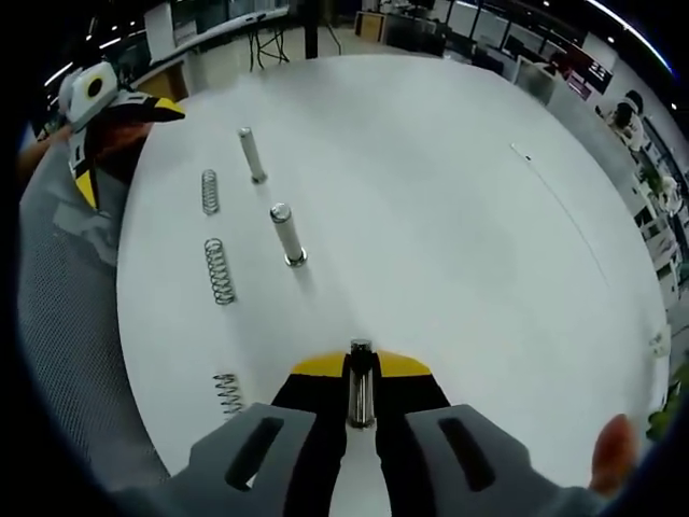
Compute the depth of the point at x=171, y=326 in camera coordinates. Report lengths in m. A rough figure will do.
0.13 metres

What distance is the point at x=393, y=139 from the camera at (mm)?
247 millimetres

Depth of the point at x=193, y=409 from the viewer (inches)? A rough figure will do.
4 inches

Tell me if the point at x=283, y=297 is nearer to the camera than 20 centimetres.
Yep

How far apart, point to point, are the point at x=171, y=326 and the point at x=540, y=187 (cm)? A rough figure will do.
47 centimetres

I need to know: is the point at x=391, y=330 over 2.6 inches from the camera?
Yep

